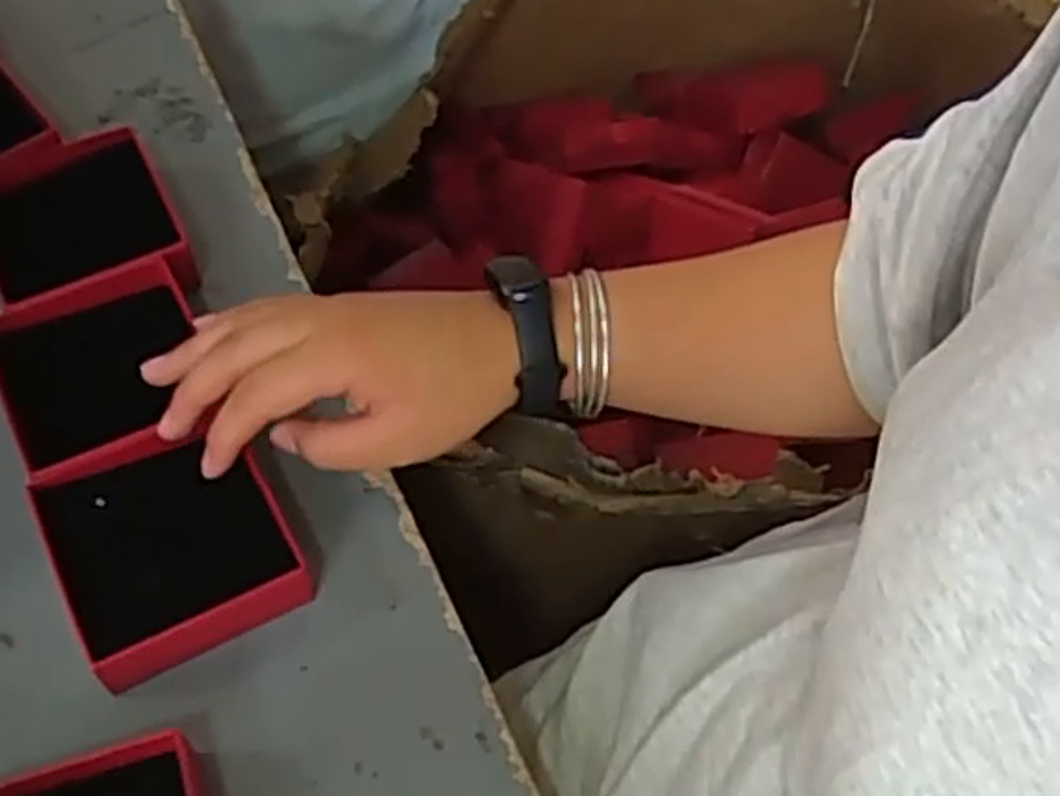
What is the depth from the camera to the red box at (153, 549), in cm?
45.5
